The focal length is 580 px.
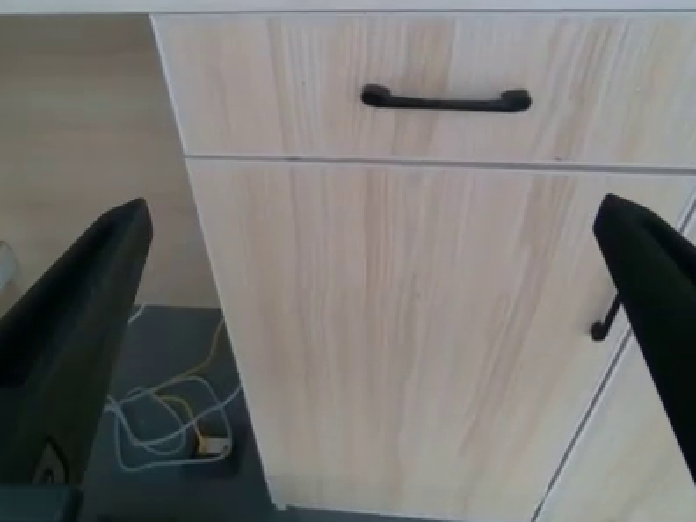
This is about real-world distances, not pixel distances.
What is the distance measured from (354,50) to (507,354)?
15.49 inches

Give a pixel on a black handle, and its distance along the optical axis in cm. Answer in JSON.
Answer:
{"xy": [445, 104], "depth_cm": 41.6}

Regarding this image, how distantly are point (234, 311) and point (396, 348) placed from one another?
0.185 metres

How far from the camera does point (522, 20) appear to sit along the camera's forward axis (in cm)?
38.0

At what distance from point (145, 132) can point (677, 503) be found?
3.359 feet

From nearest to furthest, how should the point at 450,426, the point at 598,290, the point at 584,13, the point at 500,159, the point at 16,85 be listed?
the point at 584,13, the point at 500,159, the point at 598,290, the point at 450,426, the point at 16,85

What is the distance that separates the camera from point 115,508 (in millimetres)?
1073

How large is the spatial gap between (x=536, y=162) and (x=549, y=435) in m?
0.430

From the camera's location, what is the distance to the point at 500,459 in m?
0.812

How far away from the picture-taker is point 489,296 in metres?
0.586

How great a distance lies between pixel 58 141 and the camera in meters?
1.035

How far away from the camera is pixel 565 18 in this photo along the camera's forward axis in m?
0.378

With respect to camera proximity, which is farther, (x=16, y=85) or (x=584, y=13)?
(x=16, y=85)

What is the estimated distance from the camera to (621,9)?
37.2 centimetres

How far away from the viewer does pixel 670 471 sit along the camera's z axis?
78.7cm

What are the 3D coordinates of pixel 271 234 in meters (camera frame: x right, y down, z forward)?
(-0.073, -0.025, 0.544)

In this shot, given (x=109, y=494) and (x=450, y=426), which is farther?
(x=109, y=494)

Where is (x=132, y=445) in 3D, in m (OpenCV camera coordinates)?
(-0.425, 0.364, 1.137)
